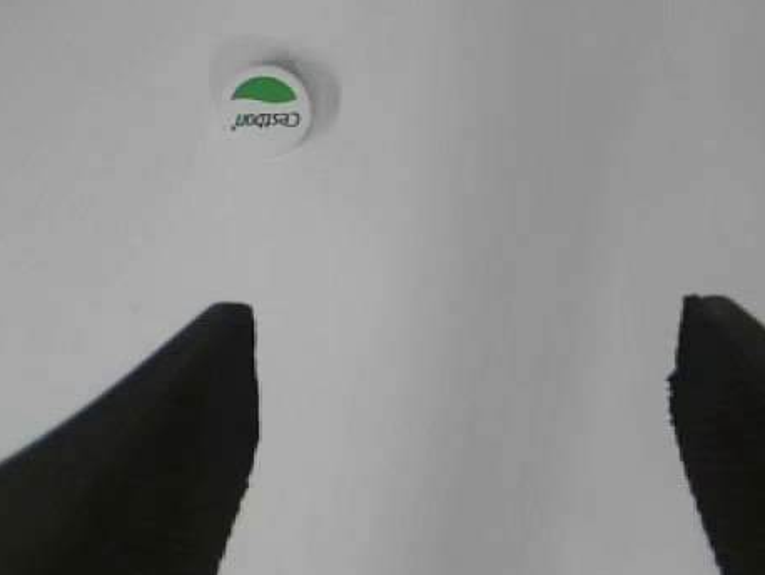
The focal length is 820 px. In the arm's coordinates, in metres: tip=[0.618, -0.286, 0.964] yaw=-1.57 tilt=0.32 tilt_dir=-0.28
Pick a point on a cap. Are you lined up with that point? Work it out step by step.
Cap: pixel (263, 109)
Where the gripper would land: (417, 201)
Offset right in the picture ~ -0.053 m
Offset up in the picture ~ 0.034 m
Picture right, in the arm's axes = (cos(yaw), sin(yaw)) = (cos(-1.57), sin(-1.57)) = (0.001, -1.000)
Picture up, in the arm's axes = (-sin(yaw), cos(yaw)) = (1.000, 0.001)
Move = offset right * picture right + offset up * picture up = -0.053 * (0.001, -1.000) + 0.034 * (1.000, 0.001) = (0.034, 0.053) m
Target = tip + move = (0.618, -0.286) + (0.034, 0.053) = (0.652, -0.233) m
Length of the move = sqrt(0.034**2 + 0.053**2) = 0.063 m
Lined up (within 0.02 m)? 0.063 >= 0.02, so no
